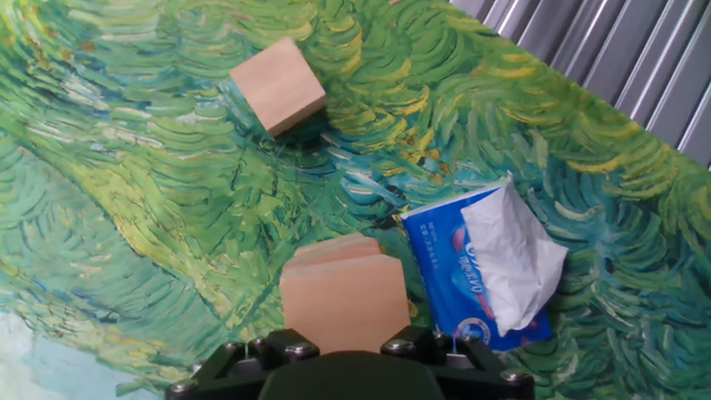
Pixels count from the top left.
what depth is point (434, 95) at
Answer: About 0.492 m
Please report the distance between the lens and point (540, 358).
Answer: About 0.491 m
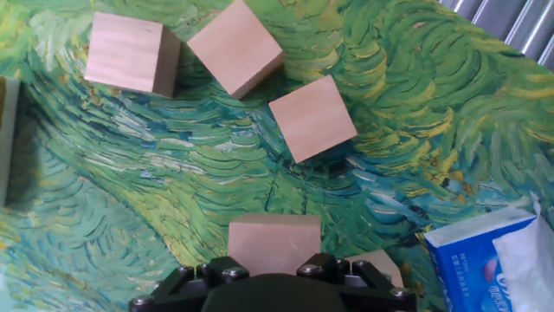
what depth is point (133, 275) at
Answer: About 0.406 m
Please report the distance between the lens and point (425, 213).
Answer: About 0.399 m
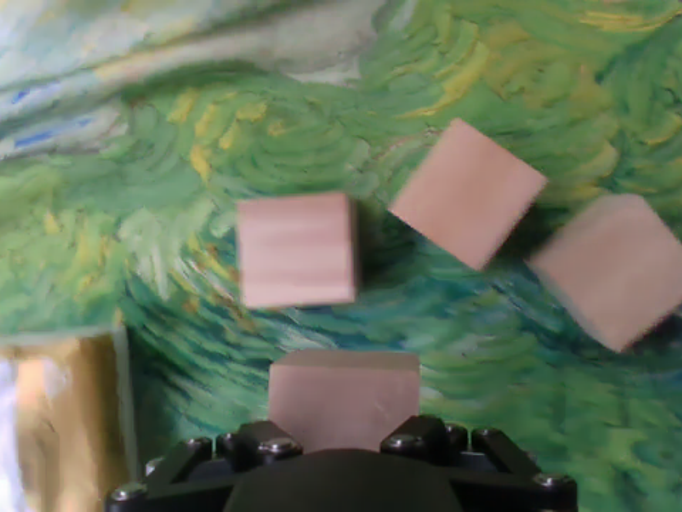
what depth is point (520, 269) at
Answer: About 0.395 m
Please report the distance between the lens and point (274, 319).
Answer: About 0.421 m
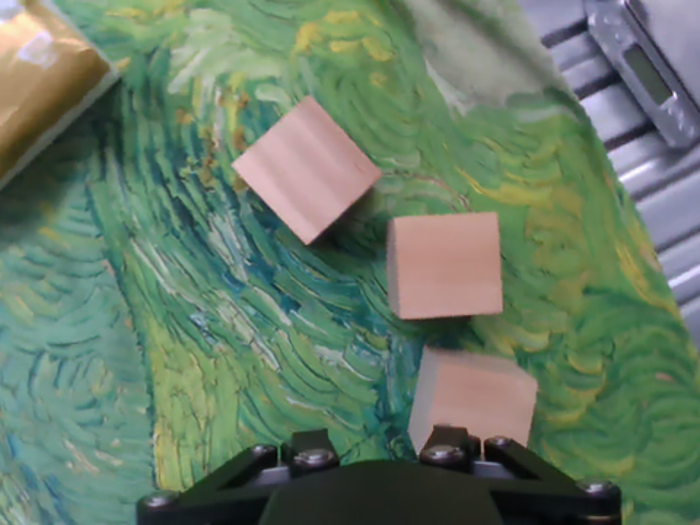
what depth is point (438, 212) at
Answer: About 0.428 m
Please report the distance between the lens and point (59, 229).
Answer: About 0.413 m
